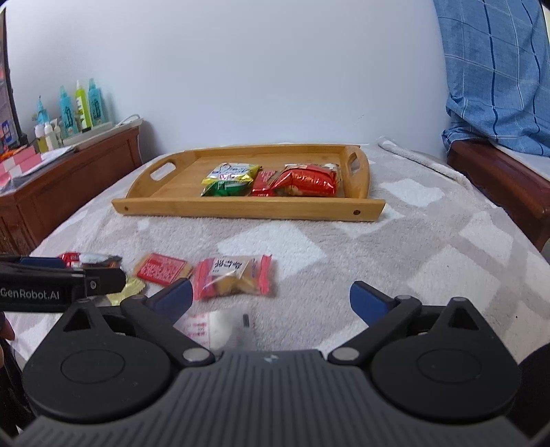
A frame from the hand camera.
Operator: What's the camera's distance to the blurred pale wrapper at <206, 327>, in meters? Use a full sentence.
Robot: The distance from the camera to the blurred pale wrapper at <206, 327> is 0.173 meters.
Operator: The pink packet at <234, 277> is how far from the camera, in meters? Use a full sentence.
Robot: From where the picture was taken, the pink packet at <234, 277> is about 0.206 meters away.
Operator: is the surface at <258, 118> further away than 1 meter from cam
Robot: no
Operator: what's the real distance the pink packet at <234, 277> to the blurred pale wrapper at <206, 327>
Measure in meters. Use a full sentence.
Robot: In the real scene, the pink packet at <234, 277> and the blurred pale wrapper at <206, 327> are separated by 0.049 meters, point to point.
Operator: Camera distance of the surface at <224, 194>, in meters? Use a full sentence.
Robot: The image puts the surface at <224, 194> at a depth of 0.330 meters.
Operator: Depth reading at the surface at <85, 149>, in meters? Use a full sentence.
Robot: The depth of the surface at <85, 149> is 0.514 meters.
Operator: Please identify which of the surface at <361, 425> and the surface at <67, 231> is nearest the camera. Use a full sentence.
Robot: Of the surface at <67, 231> and the surface at <361, 425>, the one nearer the lens is the surface at <361, 425>.
